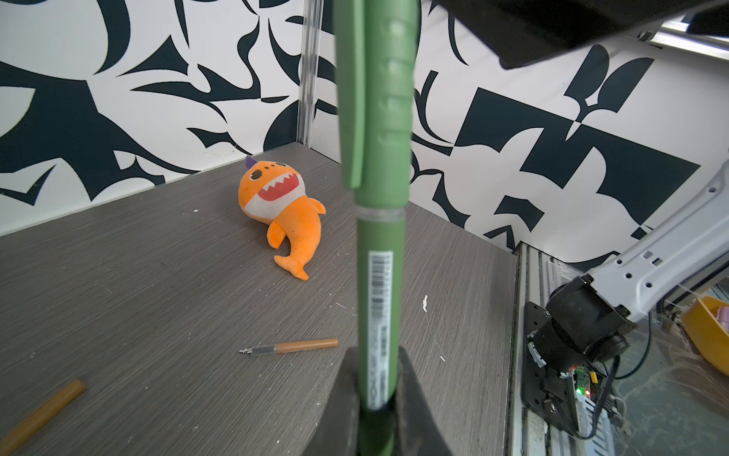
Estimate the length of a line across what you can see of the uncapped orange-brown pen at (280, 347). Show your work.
True size ≈ 12.3 cm
Edge pixels: (240, 352), (338, 342)
Size in pixels = √((338 - 240)² + (352 - 342)²) = 99 px
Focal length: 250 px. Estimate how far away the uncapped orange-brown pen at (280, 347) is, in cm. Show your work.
Distance from the camera = focal length · true size / size in pixels = 250 · 12.3 / 99 = 31.1 cm
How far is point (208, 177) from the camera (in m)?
0.574
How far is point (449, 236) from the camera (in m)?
0.621
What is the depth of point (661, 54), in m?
0.438
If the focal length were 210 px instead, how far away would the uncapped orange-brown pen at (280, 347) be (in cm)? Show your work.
Distance from the camera = focal length · true size / size in pixels = 210 · 12.3 / 99 = 26.1 cm
